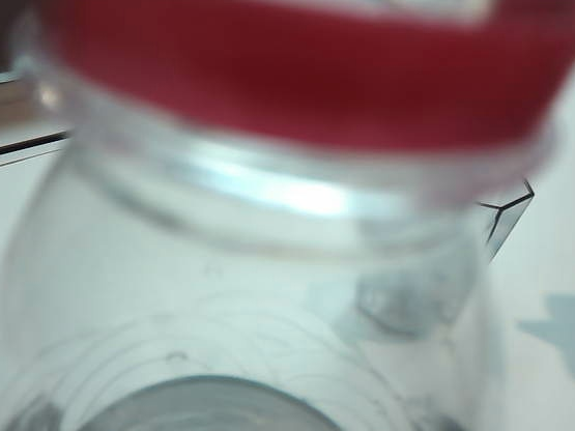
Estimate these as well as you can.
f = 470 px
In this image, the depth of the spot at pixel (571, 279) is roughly 14.5in.
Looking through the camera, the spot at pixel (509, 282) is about 13.9in away.
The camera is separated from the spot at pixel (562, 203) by 18.3in.
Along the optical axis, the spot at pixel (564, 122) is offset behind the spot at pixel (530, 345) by 13.7in.
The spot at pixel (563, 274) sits 14.6in from the camera.
